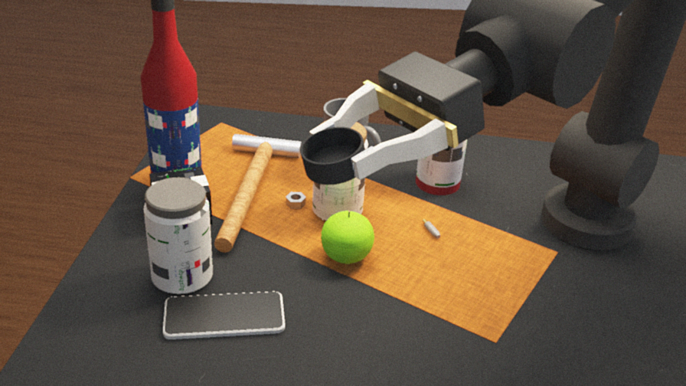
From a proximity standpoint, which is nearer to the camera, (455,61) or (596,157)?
(455,61)

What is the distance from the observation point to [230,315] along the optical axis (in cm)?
96.3

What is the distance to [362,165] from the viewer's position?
2.128ft

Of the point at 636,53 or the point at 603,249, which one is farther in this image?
the point at 603,249

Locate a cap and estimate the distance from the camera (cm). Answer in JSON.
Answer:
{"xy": [331, 151], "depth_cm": 69.1}

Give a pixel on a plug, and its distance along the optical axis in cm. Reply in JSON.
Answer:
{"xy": [431, 229], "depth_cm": 112.7}

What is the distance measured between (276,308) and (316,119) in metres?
0.506

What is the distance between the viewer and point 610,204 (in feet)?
3.633

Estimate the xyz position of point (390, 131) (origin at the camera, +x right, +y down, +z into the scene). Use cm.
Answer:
(8.4, -10.8, 137.7)

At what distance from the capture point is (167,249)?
95.5cm

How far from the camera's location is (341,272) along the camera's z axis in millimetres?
1052

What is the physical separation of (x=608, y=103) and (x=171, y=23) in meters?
0.588

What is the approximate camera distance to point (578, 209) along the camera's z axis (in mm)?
1123

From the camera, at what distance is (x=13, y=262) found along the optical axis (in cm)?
242.7

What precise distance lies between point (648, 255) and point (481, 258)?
0.792ft

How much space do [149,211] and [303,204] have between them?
0.286m

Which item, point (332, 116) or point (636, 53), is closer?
point (636, 53)

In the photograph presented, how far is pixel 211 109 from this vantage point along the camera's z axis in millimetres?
1410

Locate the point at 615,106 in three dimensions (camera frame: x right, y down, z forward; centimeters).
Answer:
(35.9, -11.3, 103.9)

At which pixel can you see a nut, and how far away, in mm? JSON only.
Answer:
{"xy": [295, 200], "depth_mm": 1162}

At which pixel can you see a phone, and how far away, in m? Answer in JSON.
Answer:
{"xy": [223, 315], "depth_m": 0.963}
